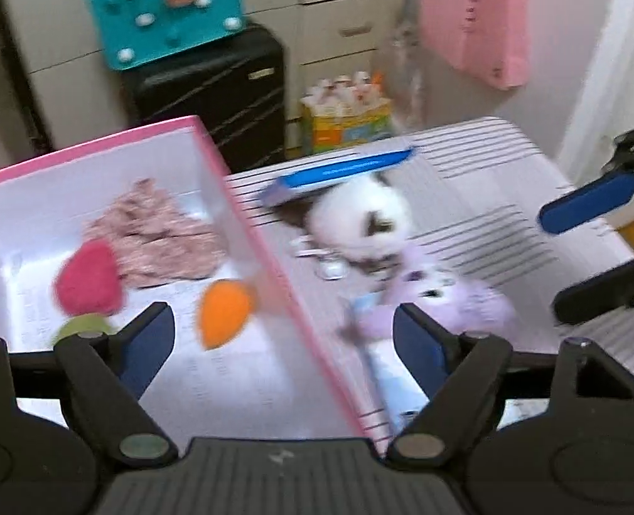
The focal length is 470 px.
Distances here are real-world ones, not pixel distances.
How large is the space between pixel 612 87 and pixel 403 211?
803 mm

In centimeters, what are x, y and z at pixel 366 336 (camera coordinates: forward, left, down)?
(34.6, -3.7, 5.9)

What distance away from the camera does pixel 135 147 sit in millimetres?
344

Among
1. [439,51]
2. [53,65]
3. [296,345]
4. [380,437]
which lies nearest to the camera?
[296,345]

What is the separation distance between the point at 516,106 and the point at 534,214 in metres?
0.68

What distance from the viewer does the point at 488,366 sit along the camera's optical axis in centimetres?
9.3

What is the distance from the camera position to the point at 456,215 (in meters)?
0.46

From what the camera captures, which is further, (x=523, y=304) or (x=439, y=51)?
(x=439, y=51)

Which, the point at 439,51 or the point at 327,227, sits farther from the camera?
the point at 439,51

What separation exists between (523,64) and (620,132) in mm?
293

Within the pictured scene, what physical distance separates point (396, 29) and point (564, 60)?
1.976 feet

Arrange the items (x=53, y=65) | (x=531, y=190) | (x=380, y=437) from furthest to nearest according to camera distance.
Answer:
(x=53, y=65) → (x=531, y=190) → (x=380, y=437)

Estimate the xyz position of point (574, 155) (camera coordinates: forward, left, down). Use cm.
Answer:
(96.9, -61.1, -22.1)

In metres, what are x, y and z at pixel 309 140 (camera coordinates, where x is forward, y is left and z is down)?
(1.395, 0.022, -0.354)

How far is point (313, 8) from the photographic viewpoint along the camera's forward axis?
112.6 cm

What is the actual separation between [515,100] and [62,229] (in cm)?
100.8

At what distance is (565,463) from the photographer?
0.06m

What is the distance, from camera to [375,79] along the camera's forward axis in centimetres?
132.1

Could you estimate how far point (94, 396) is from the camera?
76mm

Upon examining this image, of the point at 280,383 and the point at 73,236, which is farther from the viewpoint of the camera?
the point at 73,236

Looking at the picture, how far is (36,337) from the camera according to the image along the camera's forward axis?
33.4cm

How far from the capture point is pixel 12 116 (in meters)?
1.11

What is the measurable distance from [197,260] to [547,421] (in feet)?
1.10
